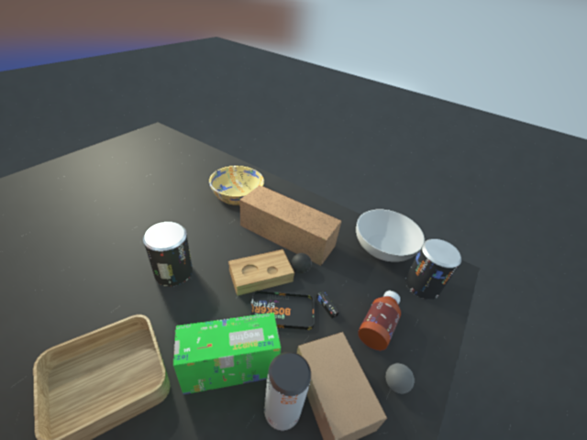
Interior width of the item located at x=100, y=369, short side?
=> 12.8cm
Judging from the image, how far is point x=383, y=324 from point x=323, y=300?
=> 12.2cm
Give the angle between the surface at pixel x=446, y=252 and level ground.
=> 0 deg
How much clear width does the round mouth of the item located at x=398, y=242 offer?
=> 15.1cm
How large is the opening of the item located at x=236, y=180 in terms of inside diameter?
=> 13.8cm
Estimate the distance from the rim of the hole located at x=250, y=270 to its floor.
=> 0.5cm
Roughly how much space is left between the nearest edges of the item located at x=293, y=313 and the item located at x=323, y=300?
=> 1.0cm
